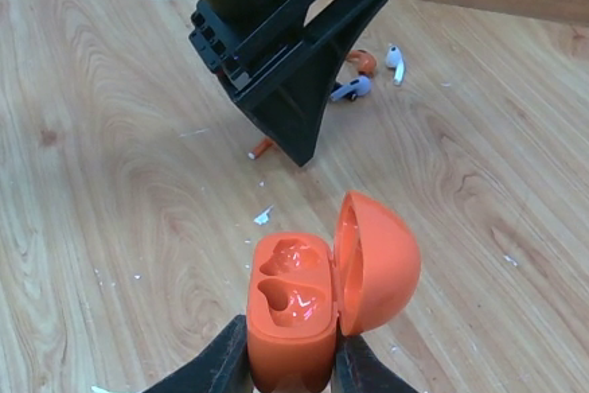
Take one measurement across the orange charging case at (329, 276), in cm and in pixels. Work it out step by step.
Actual size: about 4.6 cm
Edge pixels: (248, 359), (392, 213)
Size in the image = sqrt((392 - 248)^2 + (359 - 213)^2) = 205 px
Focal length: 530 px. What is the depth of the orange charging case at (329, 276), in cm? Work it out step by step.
Distance = focal length * actual size / size in the image = 530 * 4.6 / 205 = 11.9 cm
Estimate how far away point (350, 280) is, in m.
0.120
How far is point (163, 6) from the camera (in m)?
0.463
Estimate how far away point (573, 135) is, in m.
0.386
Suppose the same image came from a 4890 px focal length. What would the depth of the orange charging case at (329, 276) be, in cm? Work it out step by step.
Distance = focal length * actual size / size in the image = 4890 * 4.6 / 205 = 109.7 cm
